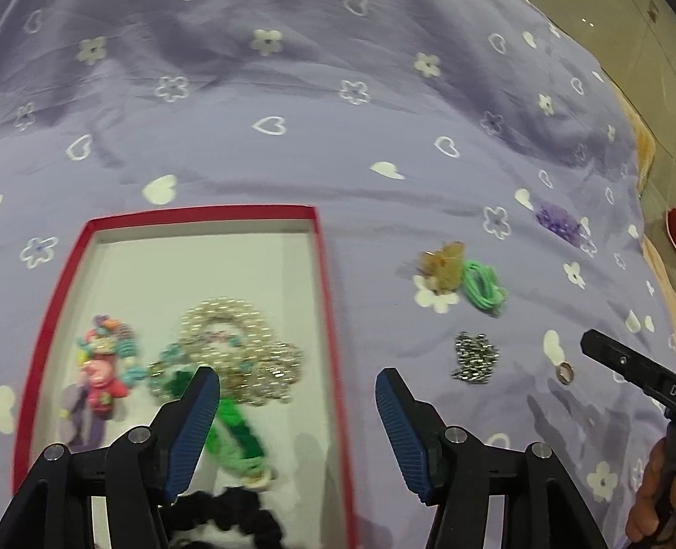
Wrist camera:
- Tell me how far into the scene the black scrunchie located at <230, 539> sits, measured from the camera. Use cm.
- ~11.5 cm
- How far is the red-rimmed white tray located at <322, 284> to the amber clip located at <441, 264> (cm)?
- ~10.4 cm
- Report the depth value at point <59, 247>. Use cm.
- ~20.6 cm
- Where along the depth axis is the red-rimmed white tray located at <322, 284>, counting from the camera (cm)?
- ~21.8 cm
- Depth estimate for point <199, 332>, please. Use cm.
- ~19.4 cm
- Distance between the purple scrunchie located at <561, 221> and the black scrunchie located at <230, 539> please
Use cm.
- ~49.7 cm
- If I'm looking through this camera, how far away is point <493, 124> (cm)?
- ~44.7 cm
